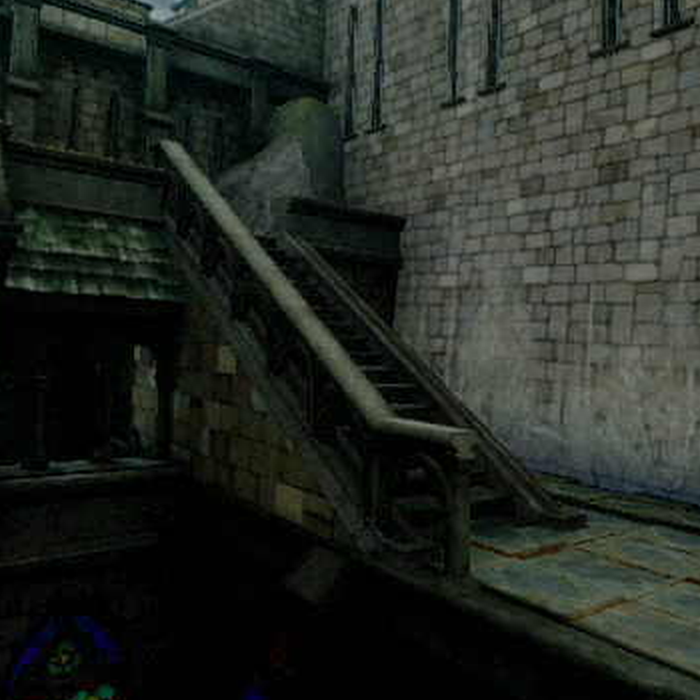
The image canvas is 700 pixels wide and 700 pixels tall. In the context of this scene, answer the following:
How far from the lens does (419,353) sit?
1351cm

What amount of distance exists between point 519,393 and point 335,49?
407 inches

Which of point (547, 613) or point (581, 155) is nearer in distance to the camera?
point (547, 613)

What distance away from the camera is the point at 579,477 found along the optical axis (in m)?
10.9

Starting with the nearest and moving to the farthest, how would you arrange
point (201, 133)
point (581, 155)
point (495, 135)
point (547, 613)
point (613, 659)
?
1. point (613, 659)
2. point (547, 613)
3. point (581, 155)
4. point (495, 135)
5. point (201, 133)

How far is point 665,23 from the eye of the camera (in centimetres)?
1070

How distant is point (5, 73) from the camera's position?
10942mm

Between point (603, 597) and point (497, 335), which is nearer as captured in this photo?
point (603, 597)

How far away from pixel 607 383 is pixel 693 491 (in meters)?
1.81

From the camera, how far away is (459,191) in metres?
13.3

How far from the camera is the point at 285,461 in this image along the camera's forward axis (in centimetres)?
750

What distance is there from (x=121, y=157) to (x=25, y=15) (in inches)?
131

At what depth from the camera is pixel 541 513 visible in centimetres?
827

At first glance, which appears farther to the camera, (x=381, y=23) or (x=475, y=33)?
(x=381, y=23)

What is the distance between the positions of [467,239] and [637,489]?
5238 millimetres

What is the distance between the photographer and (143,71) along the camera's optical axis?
13.1 m

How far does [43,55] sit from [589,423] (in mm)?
12131

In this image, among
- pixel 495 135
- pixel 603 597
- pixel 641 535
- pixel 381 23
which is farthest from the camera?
pixel 381 23

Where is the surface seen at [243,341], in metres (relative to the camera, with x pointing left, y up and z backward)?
(1.44, 0.14, -8.37)

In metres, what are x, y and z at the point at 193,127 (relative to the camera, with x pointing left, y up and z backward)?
(3.68, 5.24, -14.12)

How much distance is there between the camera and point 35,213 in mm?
8643

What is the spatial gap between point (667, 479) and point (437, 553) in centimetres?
493

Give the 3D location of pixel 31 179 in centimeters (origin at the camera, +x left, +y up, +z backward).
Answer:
(483, 259, -882)
